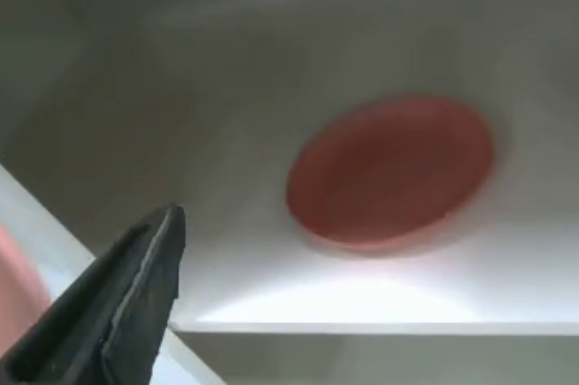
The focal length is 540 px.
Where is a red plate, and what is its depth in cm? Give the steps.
Pixel: (391, 171)
Edge pixels: (319, 240), (463, 101)
Apparent size = sqrt((463 - 319)^2 + (240 - 101)^2) = 200 px
Actual size ≈ 16.9 cm
Depth = focal length * actual size / apparent size = 540 * 16.9 / 200 = 45.6 cm
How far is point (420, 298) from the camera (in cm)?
36.4
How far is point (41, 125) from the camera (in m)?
0.691
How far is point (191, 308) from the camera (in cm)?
42.1
